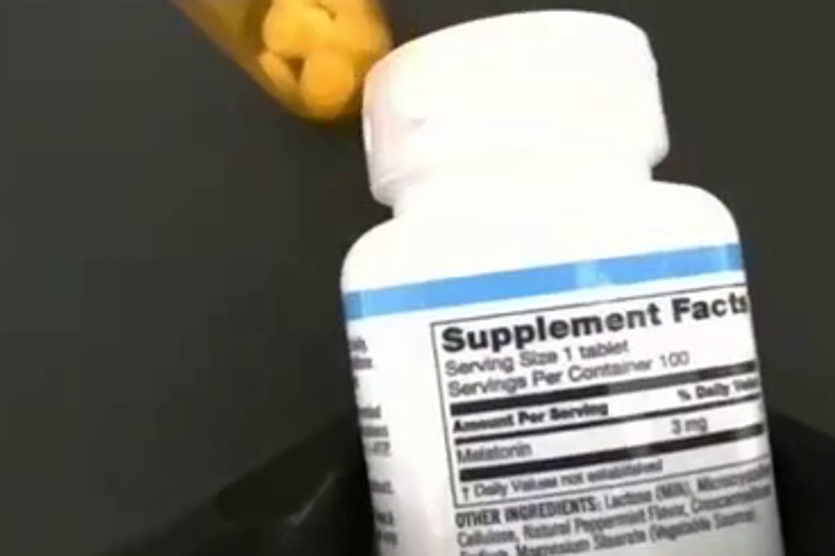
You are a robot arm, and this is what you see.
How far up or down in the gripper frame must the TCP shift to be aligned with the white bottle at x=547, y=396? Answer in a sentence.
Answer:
The vertical component of the white bottle at x=547, y=396's offset from the gripper axis, in the wrist image, is 1.9 centimeters up.
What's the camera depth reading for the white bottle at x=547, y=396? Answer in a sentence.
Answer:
The white bottle at x=547, y=396 appears at a camera distance of 7.8 centimeters.
